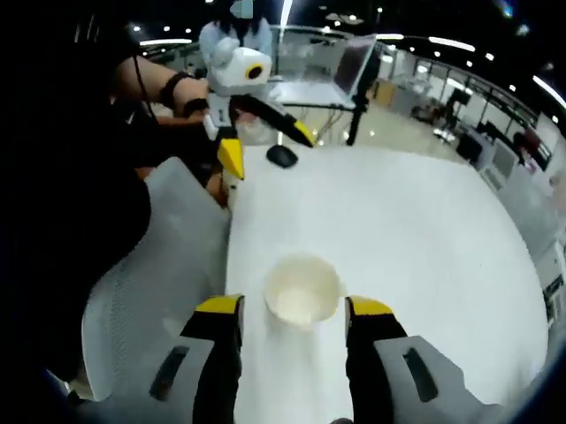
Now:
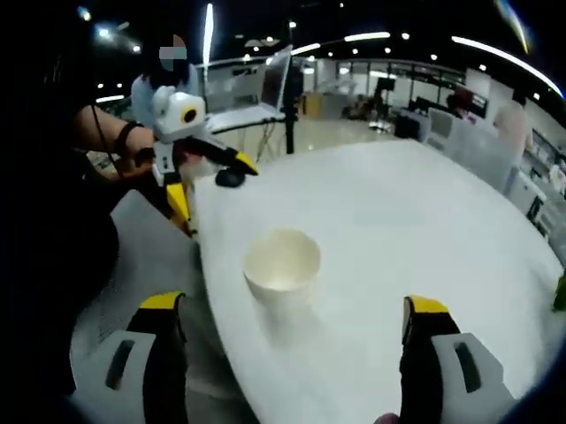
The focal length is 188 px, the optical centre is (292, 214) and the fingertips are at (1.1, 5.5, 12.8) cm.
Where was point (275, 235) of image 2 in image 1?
[302, 263]
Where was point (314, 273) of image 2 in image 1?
[328, 315]
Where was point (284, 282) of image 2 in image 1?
[299, 315]
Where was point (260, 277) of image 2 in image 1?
[278, 303]
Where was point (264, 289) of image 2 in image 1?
[279, 318]
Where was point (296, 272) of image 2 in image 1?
[312, 309]
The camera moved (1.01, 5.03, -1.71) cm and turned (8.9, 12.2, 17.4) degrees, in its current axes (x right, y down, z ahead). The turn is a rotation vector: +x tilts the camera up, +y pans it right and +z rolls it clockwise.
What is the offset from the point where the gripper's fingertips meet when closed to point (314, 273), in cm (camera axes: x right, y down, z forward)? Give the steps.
In image 1: (328, 315)
Lens distortion: too large to triangulate
Estimated depth ≈ 15.7 cm
Right of the camera ≈ 1.9 cm
Down from the camera ≈ 5.1 cm
Offset = (right, down, depth) - fingertips = (1.9, 5.1, 15.7) - (1.1, 5.5, 12.8) = (0.8, -0.4, 2.9) cm
Is that point where the fingertips would close? no
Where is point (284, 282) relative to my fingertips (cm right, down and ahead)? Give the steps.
In image 1: (299, 315)
Lens distortion: too large to triangulate
Estimated depth ≈ 15.8 cm
Right of the camera ≈ -0.7 cm
Down from the camera ≈ 6.0 cm
Offset = (right, down, depth) - fingertips = (-0.7, 6.0, 15.8) - (1.1, 5.5, 12.8) = (-1.8, 0.5, 3.0) cm
Is that point where the fingertips would close? no
